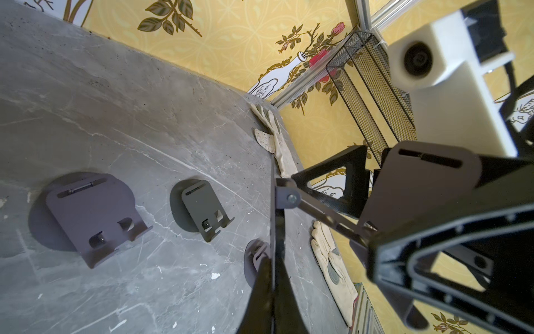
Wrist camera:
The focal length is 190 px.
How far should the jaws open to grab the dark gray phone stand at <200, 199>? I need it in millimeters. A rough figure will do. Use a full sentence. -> Side to side, the width of the dark gray phone stand at <200, 199> is about 52 millimeters.
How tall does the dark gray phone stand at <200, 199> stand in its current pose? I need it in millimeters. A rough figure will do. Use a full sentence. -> The dark gray phone stand at <200, 199> rises 19 millimeters from the table.
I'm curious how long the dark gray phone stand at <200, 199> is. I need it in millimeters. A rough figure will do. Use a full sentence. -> The maximum extent of the dark gray phone stand at <200, 199> is roughly 78 millimeters.
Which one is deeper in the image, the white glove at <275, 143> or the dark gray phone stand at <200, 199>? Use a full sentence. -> Comparing the dark gray phone stand at <200, 199> with the white glove at <275, 143>, the object at greater depth is the white glove.
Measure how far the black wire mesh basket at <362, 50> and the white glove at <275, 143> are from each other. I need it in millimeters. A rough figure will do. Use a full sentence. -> Measured in 3D, the distance from the black wire mesh basket at <362, 50> to the white glove at <275, 143> is 391 millimeters.
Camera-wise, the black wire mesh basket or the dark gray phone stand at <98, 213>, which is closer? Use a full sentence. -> Measured from the camera, the closer of the black wire mesh basket and the dark gray phone stand at <98, 213> is the dark gray phone stand.
